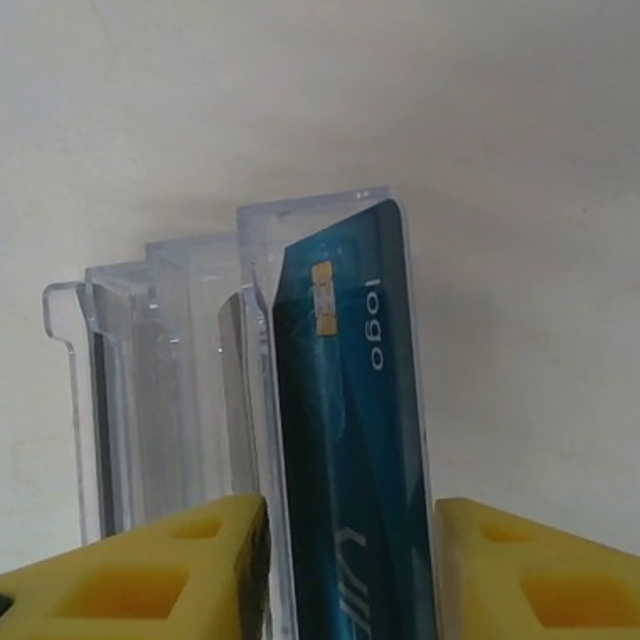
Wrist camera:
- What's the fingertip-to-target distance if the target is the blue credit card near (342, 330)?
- From the fingertips, the distance to the blue credit card near (342, 330) comes to 1.1 inches.
